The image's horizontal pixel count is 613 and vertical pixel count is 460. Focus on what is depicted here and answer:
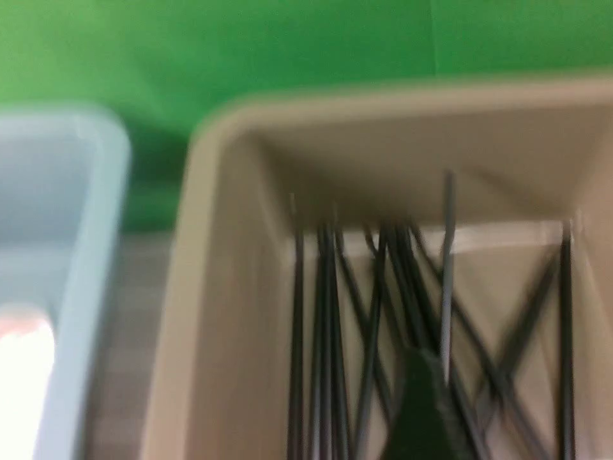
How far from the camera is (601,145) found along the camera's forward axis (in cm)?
28.1

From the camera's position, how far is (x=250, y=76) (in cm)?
27.5

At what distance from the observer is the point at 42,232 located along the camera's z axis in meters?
0.35

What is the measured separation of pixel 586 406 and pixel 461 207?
0.12 m

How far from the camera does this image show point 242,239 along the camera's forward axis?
0.26 meters

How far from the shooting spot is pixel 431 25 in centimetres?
24.9

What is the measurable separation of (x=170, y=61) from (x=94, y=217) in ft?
0.26

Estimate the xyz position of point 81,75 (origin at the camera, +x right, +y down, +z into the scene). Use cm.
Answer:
(-10.6, -7.3, 27.7)

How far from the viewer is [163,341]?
210 millimetres

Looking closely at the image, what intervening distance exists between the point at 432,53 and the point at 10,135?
20.7 cm

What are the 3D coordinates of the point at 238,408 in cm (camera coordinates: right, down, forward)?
(-2.7, 7.0, 22.8)

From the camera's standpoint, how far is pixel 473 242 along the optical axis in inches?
12.31

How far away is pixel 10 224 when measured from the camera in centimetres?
34.7

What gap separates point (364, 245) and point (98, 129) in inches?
5.73

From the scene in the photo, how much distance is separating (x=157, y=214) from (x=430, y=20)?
0.587 ft

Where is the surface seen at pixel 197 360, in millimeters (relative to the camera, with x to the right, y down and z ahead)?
(-39, 46, 207)

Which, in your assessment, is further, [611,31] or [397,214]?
[397,214]

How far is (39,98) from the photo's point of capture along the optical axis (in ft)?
0.95

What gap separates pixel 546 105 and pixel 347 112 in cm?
9.0

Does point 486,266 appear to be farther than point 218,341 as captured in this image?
Yes

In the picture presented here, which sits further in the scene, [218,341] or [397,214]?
[397,214]
